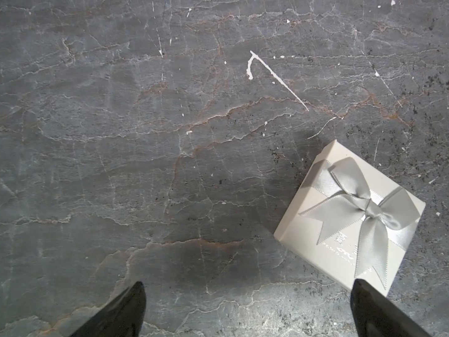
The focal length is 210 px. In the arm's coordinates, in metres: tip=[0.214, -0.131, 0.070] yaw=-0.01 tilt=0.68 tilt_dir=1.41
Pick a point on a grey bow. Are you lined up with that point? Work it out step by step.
Grey bow: at (339, 180)
Going straight down, the gripper lands at: (239, 267)
Gap right in the image ≈ 0.061 m
Gap up in the image ≈ 0.055 m
Image right, in the arm's axes = (cos(yaw), sin(yaw)) = (cos(-0.01), sin(-0.01)) = (1.000, -0.010)
Image up, in the arm's axes = (-sin(yaw), cos(yaw)) = (0.010, 1.000)
Move = gap right * image right + gap up * image up = 0.061 * (1.000, -0.010) + 0.055 * (0.010, 1.000) = (0.062, 0.054) m
Target = tip + move = (0.214, -0.131) + (0.062, 0.054) = (0.276, -0.077) m
Length of the move = sqrt(0.062^2 + 0.054^2) = 0.082 m
Lined up (within 0.02 m)? 0.082 >= 0.02, so no
